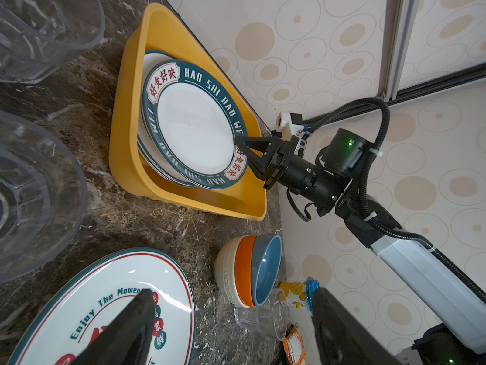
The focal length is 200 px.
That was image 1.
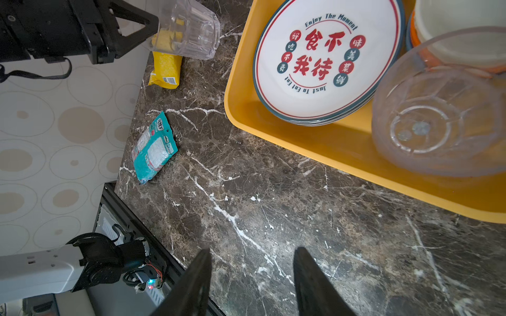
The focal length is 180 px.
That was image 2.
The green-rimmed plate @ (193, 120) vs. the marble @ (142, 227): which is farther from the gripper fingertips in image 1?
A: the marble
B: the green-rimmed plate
B: the green-rimmed plate

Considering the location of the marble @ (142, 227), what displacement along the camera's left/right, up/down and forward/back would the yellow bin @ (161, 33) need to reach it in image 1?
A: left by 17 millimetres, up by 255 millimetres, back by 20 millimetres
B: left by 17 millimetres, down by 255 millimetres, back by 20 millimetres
B: left by 17 millimetres, down by 255 millimetres, back by 20 millimetres

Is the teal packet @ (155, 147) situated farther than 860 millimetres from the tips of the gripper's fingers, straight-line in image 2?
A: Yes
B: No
B: No

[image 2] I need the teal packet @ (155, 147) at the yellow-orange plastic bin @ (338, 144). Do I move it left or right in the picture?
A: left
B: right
B: right

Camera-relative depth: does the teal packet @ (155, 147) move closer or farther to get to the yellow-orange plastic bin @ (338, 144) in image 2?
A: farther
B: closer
B: closer

